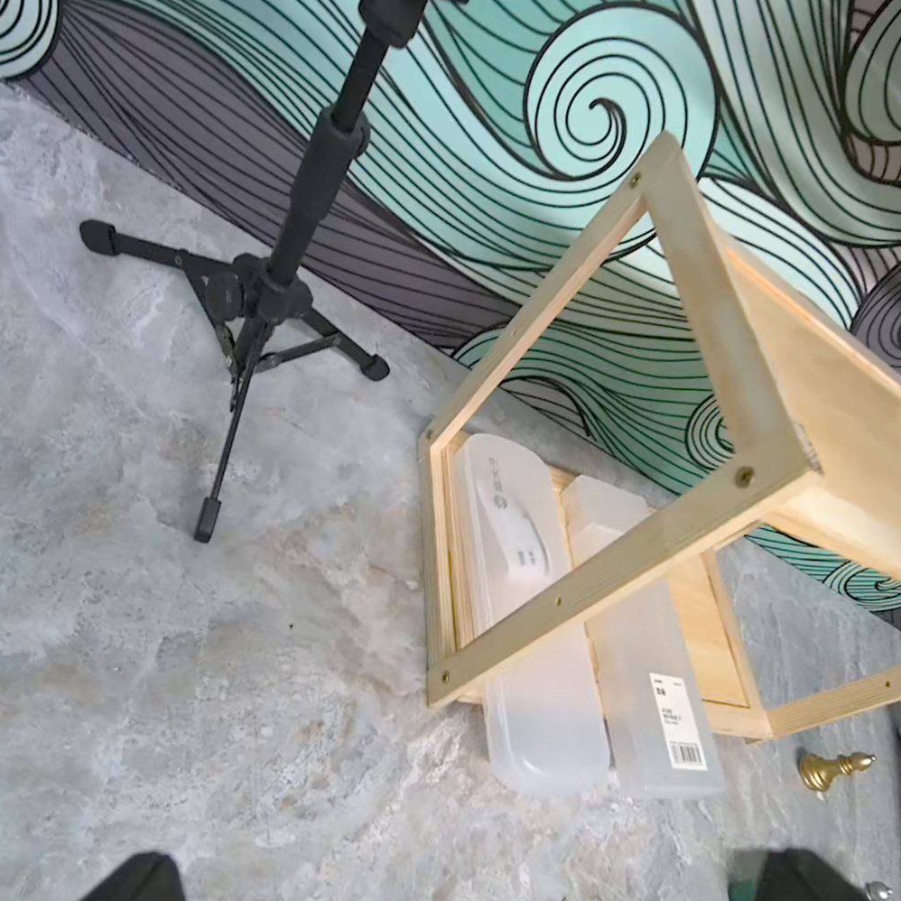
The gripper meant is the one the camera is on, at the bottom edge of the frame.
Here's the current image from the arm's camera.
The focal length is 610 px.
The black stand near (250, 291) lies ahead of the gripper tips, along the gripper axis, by 264 millimeters.
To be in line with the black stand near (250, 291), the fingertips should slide 111 millimeters left.
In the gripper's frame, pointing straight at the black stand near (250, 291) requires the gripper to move up.
